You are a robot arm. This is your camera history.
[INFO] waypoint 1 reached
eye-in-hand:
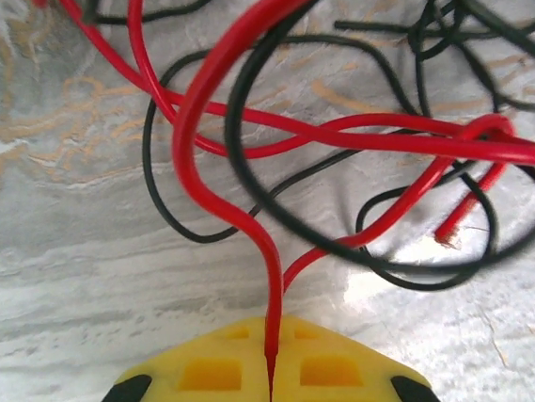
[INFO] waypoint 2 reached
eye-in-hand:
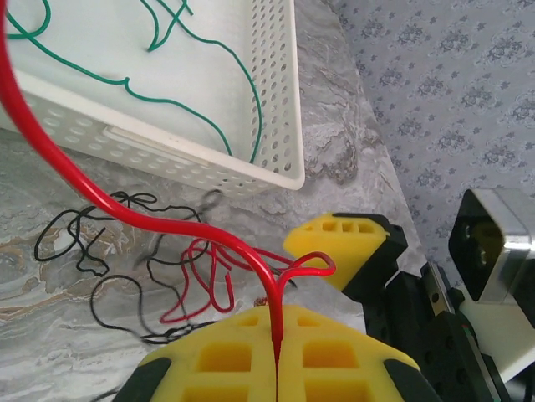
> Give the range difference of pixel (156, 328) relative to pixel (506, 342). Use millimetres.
The depth of pixel (156, 328) exceeds that of pixel (506, 342) by 99 mm.
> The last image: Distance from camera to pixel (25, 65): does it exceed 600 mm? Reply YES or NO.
NO
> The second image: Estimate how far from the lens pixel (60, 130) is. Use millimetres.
Seen from the camera, pixel (60, 130) lies at a depth of 211 mm.
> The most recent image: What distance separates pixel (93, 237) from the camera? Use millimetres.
From the look of it, pixel (93, 237) is 235 mm from the camera.
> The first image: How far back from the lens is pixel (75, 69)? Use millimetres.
Relative to the camera, pixel (75, 69) sits at a depth of 85 mm.
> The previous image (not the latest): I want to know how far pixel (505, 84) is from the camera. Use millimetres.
Seen from the camera, pixel (505, 84) lies at a depth of 91 mm.
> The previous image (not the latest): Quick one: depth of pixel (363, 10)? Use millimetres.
Pixel (363, 10) has a depth from the camera of 86 mm.
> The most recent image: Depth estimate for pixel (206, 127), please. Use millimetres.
The photo places pixel (206, 127) at a depth of 334 mm.
